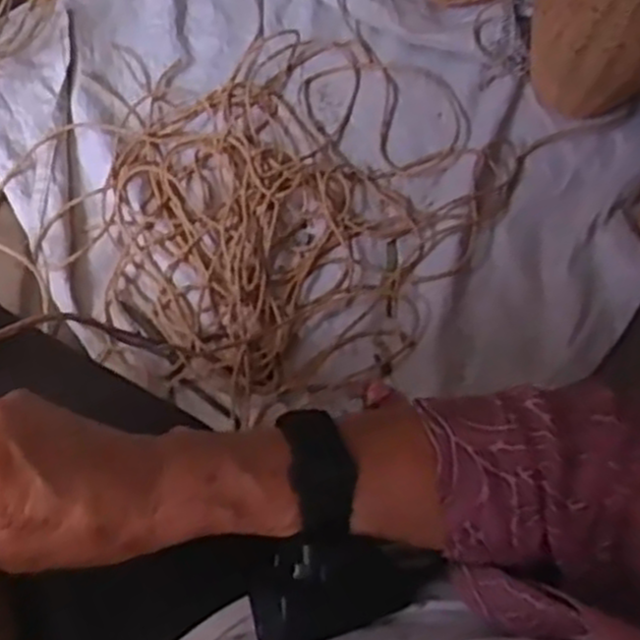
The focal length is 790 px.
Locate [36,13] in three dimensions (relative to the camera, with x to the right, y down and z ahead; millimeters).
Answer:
(-395, -429, 1045)

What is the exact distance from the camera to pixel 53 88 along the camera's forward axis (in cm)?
101.3

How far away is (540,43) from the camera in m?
1.003

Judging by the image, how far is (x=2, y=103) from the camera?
99.6cm

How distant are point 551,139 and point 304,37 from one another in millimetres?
355

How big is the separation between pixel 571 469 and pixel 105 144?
0.781 m

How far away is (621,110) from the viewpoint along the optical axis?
1.095 meters

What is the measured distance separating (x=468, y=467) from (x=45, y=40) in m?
0.912

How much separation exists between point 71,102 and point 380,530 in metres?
0.824

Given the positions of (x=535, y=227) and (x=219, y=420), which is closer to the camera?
(x=219, y=420)

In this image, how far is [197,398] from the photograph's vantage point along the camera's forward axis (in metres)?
0.892

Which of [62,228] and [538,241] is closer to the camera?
[62,228]

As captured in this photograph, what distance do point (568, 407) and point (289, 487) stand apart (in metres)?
0.129

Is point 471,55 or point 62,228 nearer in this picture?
point 62,228

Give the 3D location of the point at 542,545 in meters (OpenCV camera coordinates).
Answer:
(0.095, 0.097, 0.363)

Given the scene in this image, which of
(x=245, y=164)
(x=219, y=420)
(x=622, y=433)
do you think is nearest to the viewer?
(x=622, y=433)

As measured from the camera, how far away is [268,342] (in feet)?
2.989

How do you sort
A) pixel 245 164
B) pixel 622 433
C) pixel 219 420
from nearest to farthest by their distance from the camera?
1. pixel 622 433
2. pixel 219 420
3. pixel 245 164

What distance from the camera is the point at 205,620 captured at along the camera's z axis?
14.76 inches

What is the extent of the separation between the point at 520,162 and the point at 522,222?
8.8 cm

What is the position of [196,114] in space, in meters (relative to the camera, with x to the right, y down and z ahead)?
(-0.164, -0.273, 1.022)

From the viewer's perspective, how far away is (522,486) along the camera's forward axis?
0.360 metres

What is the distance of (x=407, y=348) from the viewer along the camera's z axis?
0.941 meters
